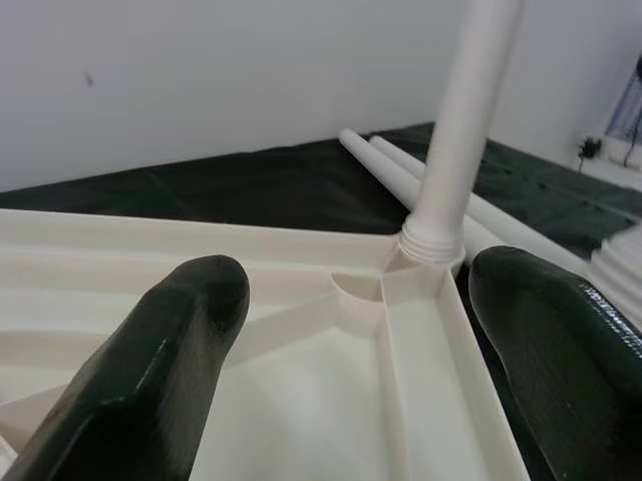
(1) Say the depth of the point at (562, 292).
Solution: 0.072 meters
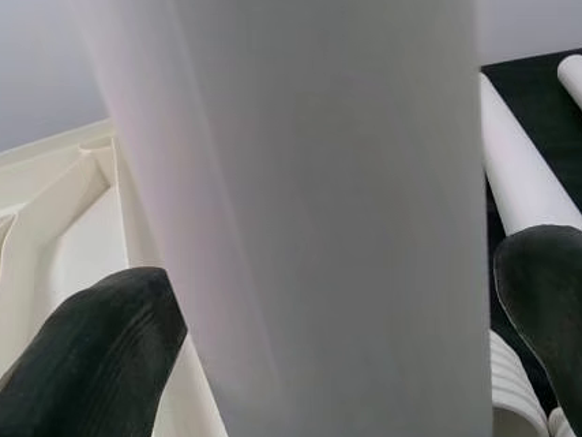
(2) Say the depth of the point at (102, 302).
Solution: 0.077 meters
